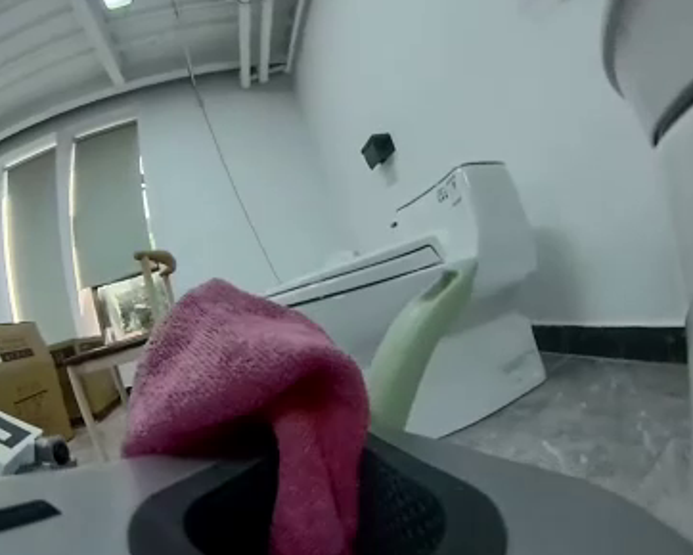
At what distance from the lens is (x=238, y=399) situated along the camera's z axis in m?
0.075

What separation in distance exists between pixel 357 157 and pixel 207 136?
1.445m

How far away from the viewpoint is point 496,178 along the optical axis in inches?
25.95

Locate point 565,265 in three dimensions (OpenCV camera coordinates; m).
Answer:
(0.639, -0.039, 0.740)

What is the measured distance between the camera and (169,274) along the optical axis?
1021mm

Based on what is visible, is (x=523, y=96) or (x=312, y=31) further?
(x=312, y=31)

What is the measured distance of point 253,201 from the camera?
226.6 centimetres

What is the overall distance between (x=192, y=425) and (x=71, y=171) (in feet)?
10.596

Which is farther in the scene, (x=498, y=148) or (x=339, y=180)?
(x=339, y=180)

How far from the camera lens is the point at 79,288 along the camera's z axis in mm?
1855

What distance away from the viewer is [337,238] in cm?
237.7

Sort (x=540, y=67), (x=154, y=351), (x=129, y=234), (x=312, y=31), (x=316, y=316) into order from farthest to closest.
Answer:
(x=129, y=234), (x=312, y=31), (x=540, y=67), (x=316, y=316), (x=154, y=351)

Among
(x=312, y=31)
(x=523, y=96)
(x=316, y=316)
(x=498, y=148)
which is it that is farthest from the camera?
(x=312, y=31)

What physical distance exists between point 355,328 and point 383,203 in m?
1.214

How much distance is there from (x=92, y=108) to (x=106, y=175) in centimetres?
80.7

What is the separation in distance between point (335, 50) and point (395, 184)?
1.017 m

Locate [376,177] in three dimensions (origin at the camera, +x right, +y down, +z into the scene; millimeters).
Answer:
(175, -584, 1635)

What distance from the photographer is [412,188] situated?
1352mm

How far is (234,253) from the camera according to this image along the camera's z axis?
218.4 cm

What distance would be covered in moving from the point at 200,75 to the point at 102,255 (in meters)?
1.928

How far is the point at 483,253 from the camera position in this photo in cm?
61.2

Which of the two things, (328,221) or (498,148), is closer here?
(498,148)

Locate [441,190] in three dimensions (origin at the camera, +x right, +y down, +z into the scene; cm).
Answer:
(25.6, -23.4, 74.9)
